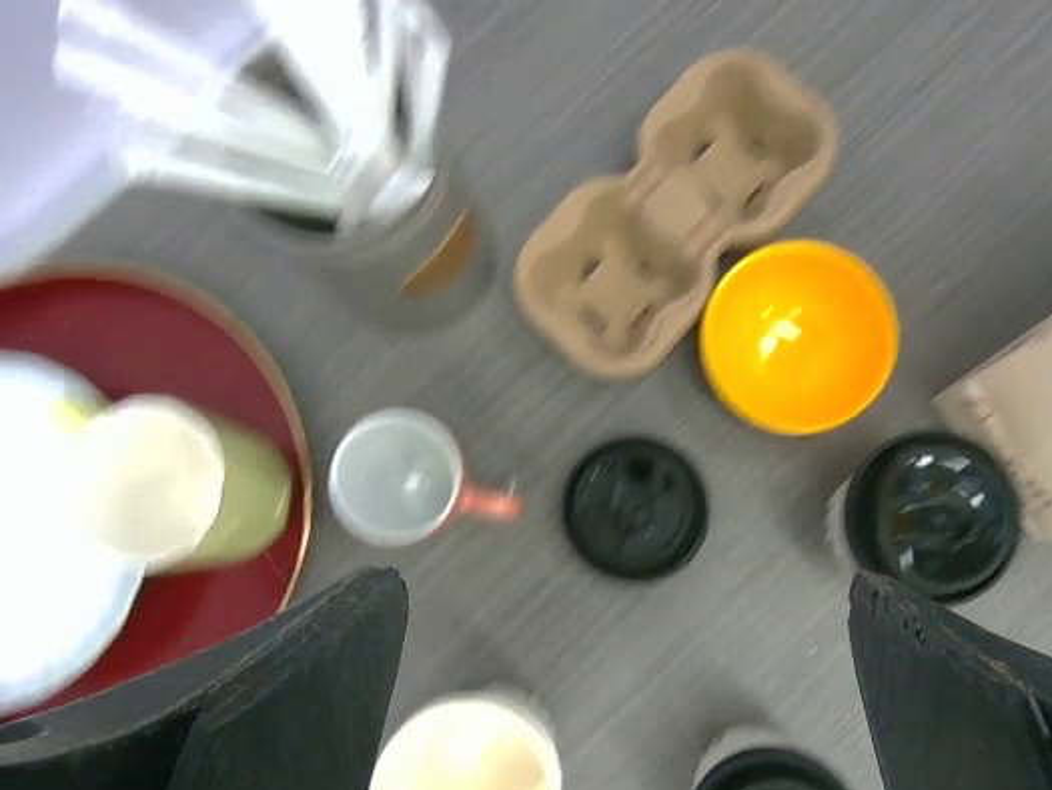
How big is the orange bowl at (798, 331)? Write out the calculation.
Physical size ≈ 11.5 cm
Opposite edges: (700, 337), (898, 337)
Size in pixels = 898 - 700 = 198 px
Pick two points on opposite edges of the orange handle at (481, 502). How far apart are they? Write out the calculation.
Physical size ≈ 3.5 cm
Opposite edges: (459, 499), (522, 510)
Size in pixels = sqrt((522 - 459)^2 + (510 - 499)^2) = 64 px
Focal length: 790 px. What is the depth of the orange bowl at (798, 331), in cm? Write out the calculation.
Depth = focal length * physical size / size in pixels = 790 * 11.5 / 198 = 45.9 cm
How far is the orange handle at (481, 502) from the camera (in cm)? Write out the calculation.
Depth = focal length * physical size / size in pixels = 790 * 3.5 / 64 = 43.2 cm
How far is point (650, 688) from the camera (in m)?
0.494
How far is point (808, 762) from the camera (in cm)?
37.7
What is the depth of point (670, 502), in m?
0.459
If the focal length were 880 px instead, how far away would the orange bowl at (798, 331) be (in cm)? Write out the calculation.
Depth = focal length * physical size / size in pixels = 880 * 11.5 / 198 = 51.1 cm
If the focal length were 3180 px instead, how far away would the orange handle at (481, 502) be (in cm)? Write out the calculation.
Depth = focal length * physical size / size in pixels = 3180 * 3.5 / 64 = 173.9 cm
